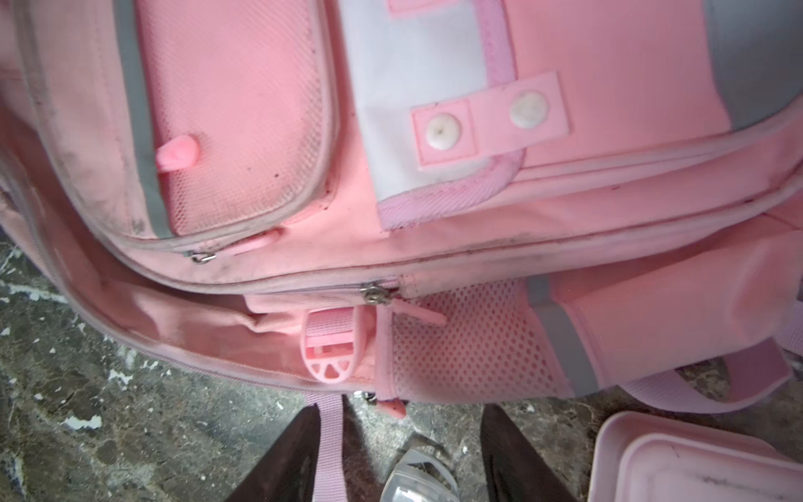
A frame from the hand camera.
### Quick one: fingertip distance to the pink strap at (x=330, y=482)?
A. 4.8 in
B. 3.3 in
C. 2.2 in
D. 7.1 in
A

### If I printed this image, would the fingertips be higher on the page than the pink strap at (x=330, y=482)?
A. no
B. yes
B

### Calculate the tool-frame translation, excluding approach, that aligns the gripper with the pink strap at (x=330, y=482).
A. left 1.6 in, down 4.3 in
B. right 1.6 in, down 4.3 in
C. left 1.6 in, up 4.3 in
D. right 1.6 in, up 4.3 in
A

